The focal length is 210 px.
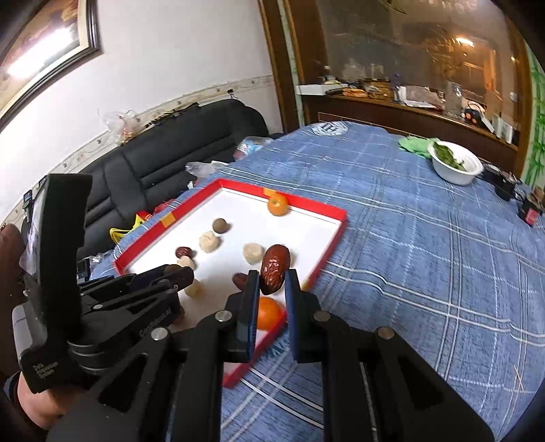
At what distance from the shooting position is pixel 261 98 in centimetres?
136.1

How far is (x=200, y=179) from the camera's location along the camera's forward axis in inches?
36.76

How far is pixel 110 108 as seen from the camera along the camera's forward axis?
2.658 feet

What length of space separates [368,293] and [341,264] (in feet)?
0.161

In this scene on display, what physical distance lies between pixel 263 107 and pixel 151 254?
1.451 m

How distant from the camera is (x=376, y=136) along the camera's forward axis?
1.716 feet

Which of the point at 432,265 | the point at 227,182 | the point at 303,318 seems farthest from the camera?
the point at 227,182

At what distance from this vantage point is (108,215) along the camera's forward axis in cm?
85.2

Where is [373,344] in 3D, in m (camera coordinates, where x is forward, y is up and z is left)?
(0.060, -0.044, -0.037)

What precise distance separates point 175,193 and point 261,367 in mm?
1001

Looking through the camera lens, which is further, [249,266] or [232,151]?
[232,151]

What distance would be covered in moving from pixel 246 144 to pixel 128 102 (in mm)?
795

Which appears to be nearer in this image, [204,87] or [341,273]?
[341,273]

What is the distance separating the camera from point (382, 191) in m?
0.324

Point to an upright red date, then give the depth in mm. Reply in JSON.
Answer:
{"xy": [274, 269], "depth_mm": 116}

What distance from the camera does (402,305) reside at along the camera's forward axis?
0.570 feet

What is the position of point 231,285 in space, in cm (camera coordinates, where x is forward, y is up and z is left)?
(22.9, -6.9, 4.4)

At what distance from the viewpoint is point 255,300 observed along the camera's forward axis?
89mm
